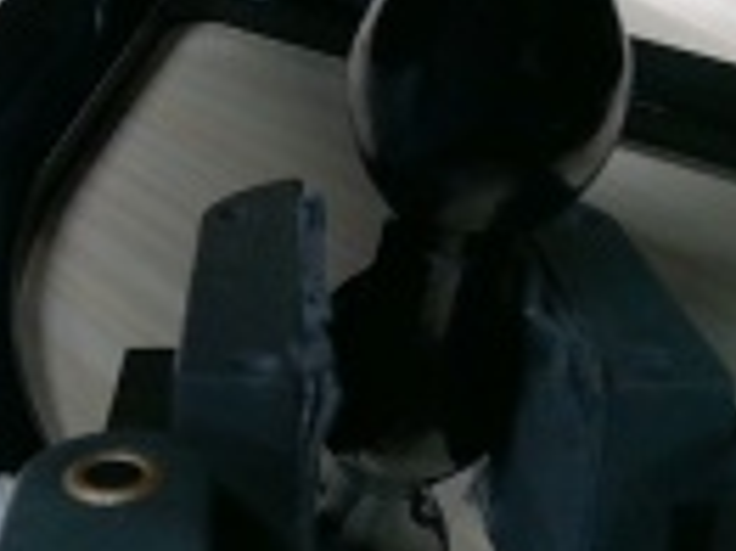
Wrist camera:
Looking at this photo, what's the depth of the black turned post at column 508, row 47?
A: 330 mm
B: 79 mm
C: 128 mm
D: 205 mm
B: 79 mm
What depth would a depth sensor at the camera report for the spot at pixel column 581, row 148?
A: 84 mm
B: 11 mm
C: 21 mm
D: 42 mm
A: 84 mm
Range to the spot at pixel column 497, row 98?
A: 81 mm
B: 48 mm
C: 137 mm
A: 81 mm
what is distance of the spot at pixel column 530, row 143 to the camera
A: 770 mm
B: 365 mm
C: 82 mm
D: 173 mm
C: 82 mm
What is the distance between the camera and the spot at pixel column 137, row 469?
A: 74 mm
B: 51 mm
A: 74 mm
So how far away from us is the spot at pixel column 530, row 267 in this picture?
A: 95 mm
B: 49 mm
C: 25 mm
D: 13 mm
A: 95 mm
What's the length of the vector from the black turned post at column 508, row 47 to the spot at pixel column 412, row 154, in millimeters?
10 mm
Taking depth into account, what's the distance between the spot at pixel column 530, row 143 and the spot at pixel column 581, row 148, in millimeters?
4 mm
